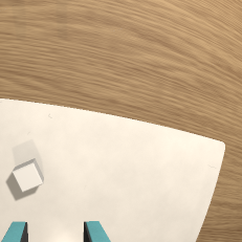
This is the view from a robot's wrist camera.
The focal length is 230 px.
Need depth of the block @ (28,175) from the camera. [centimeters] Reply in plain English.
The estimated depth of the block @ (28,175) from the camera is 23.7 centimeters.
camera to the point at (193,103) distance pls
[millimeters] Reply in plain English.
From the lens, the point at (193,103) is about 328 millimeters away.
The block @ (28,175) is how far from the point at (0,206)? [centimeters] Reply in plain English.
Between the point at (0,206) and the block @ (28,175), the distance is 7.5 centimeters.
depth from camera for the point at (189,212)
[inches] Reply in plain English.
The depth of the point at (189,212) is 13.3 inches.
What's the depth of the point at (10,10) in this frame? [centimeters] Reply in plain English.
The point at (10,10) lies at roughly 25.0 centimeters from the camera.
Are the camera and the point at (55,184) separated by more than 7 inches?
Yes.
